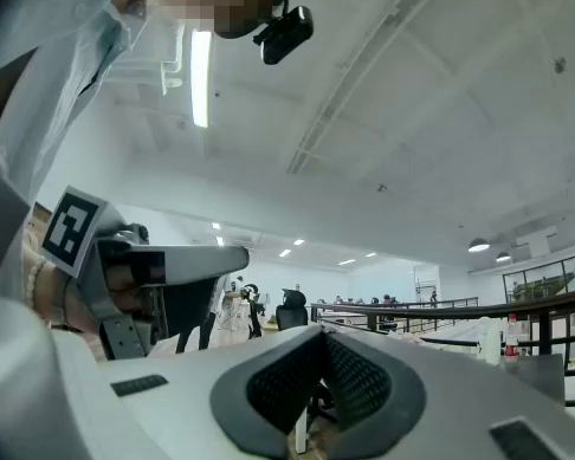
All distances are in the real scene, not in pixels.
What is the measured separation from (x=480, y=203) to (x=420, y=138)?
9.853ft

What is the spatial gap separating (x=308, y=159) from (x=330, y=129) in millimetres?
742

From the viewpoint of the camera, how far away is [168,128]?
2.69 metres

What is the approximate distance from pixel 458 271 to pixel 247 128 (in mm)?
7564

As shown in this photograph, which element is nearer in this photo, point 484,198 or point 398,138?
point 398,138

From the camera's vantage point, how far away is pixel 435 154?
7.965 ft

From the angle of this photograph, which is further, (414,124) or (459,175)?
(459,175)

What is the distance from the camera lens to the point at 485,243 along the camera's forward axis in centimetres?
247.4

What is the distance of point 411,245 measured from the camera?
3.87m

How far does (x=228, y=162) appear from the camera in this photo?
10.742 ft

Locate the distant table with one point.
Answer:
[454,343]

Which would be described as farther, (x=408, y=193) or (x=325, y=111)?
(x=408, y=193)

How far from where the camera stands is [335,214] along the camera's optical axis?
138.84 inches

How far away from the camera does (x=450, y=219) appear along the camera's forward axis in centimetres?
398.0

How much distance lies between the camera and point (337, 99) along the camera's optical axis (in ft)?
6.55

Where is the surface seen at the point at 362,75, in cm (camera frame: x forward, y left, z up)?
(155.5, -76.8, 179.1)

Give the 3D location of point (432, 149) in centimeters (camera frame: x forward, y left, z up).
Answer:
(237.7, -249.1, 148.3)

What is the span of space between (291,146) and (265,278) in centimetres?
434.4
